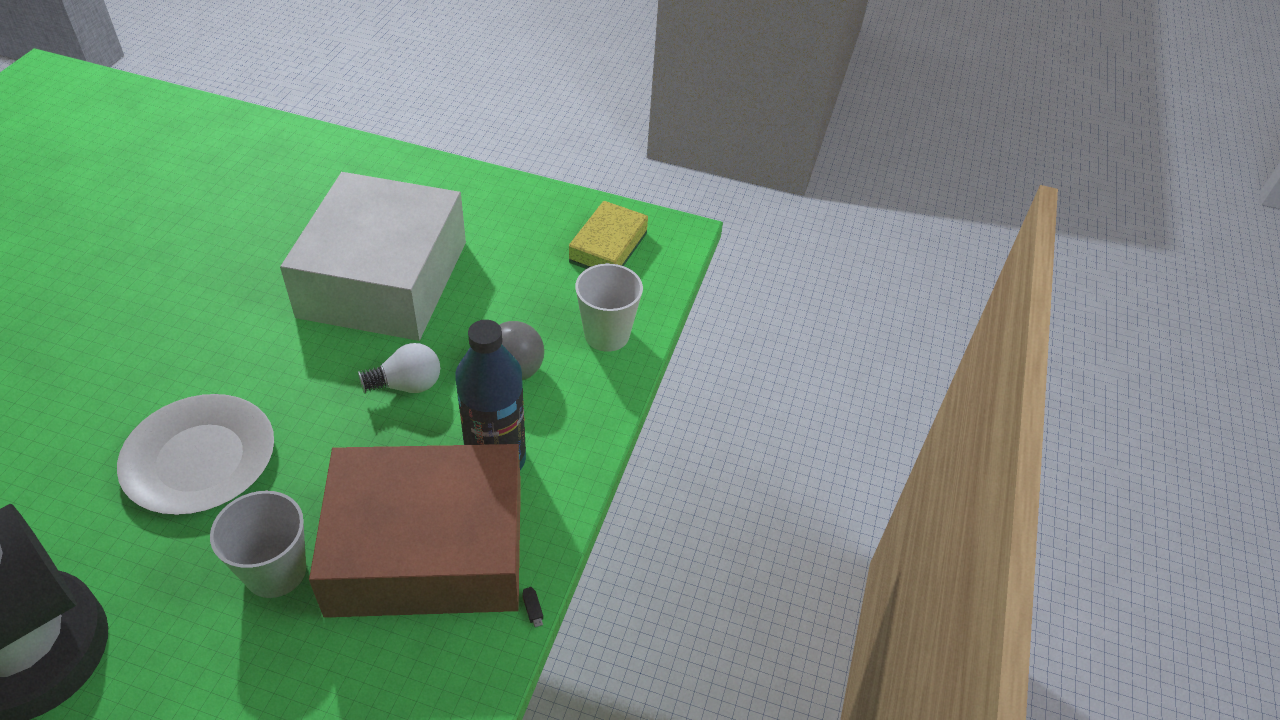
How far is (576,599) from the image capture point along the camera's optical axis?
1682mm

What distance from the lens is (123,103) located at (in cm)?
139.5

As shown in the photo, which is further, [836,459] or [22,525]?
[836,459]

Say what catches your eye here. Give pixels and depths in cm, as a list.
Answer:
- sponge (608, 236): 122.0 cm
- cup (260, 540): 92.7 cm

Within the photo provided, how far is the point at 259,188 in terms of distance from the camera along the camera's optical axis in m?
1.290

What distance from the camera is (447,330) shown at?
1.142m

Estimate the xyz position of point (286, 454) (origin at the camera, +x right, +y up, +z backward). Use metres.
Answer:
(-0.363, -0.097, -1.015)

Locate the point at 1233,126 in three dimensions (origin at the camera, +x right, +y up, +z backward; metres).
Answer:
(1.652, 0.650, -2.753)

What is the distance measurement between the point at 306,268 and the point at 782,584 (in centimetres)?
101.5

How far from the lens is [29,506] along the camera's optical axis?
95.8 centimetres

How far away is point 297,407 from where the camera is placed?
3.463 ft

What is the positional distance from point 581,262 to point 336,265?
0.961 feet

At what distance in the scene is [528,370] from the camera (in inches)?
41.83

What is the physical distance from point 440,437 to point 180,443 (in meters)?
0.262

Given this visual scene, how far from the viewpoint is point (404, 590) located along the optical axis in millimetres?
870

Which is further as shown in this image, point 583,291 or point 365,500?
point 583,291

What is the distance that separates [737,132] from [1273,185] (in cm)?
136.2

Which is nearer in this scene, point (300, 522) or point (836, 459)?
point (300, 522)
